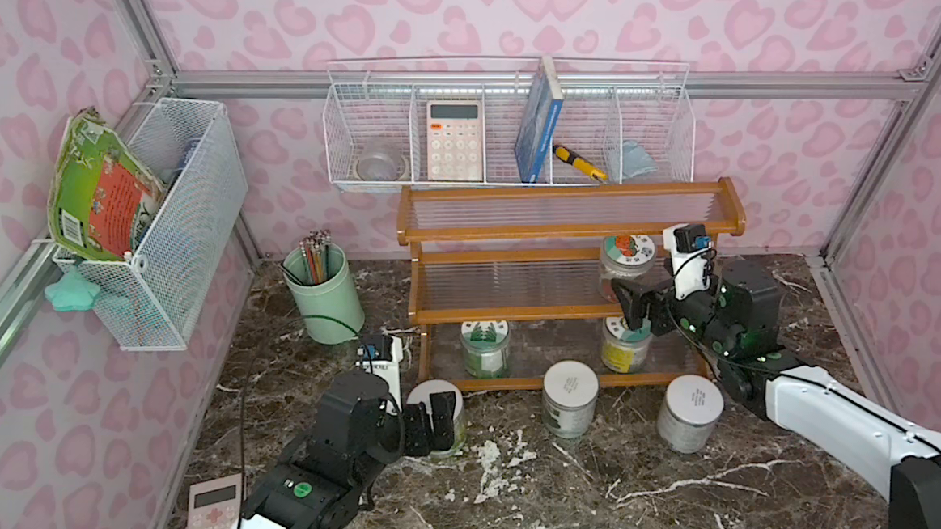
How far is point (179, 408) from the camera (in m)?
1.018
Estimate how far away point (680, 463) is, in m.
0.941
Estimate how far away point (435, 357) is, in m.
1.073
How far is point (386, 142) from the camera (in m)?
1.014
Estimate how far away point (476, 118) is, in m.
0.955
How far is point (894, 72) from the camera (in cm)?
97.3
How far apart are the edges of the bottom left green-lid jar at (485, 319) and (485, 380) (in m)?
0.106
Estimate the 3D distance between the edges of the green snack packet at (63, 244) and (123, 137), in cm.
17.4
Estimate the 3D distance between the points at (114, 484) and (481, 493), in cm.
52.1
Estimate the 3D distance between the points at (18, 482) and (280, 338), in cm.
46.1
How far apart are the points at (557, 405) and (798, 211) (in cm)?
66.6
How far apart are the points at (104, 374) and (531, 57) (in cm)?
77.7
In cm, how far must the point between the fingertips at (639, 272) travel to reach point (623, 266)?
2.8
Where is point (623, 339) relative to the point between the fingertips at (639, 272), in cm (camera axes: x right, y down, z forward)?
-0.6, 10.2, 9.6
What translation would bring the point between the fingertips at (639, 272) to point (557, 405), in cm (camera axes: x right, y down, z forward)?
-11.7, 19.8, 3.4
